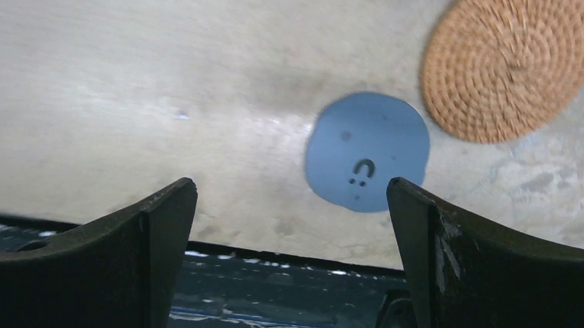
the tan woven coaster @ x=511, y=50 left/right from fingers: Right: 0.125 m.
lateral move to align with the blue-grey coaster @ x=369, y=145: Right: 0.049 m.
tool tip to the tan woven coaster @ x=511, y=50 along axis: 0.080 m.
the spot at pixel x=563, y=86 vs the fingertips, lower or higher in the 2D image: Higher.
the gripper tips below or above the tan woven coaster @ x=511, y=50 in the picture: Below.
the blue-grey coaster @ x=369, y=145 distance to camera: 0.216 m.
